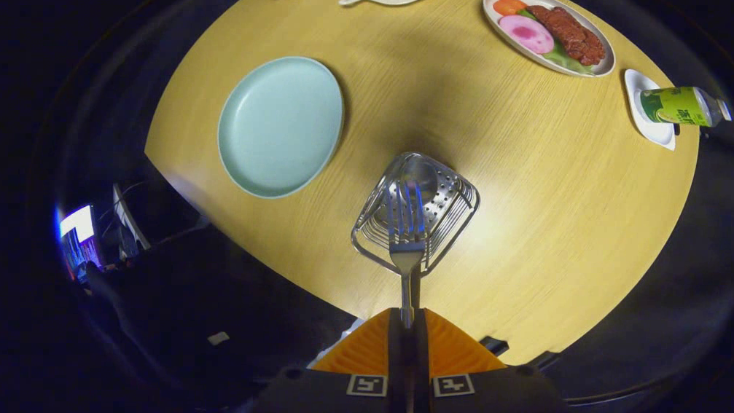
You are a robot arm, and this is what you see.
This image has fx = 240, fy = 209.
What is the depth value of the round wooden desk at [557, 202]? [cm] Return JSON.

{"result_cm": 21.7}

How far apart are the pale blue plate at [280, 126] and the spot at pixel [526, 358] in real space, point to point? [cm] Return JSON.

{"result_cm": 55.7}

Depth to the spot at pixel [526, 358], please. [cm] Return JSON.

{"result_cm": 24.7}

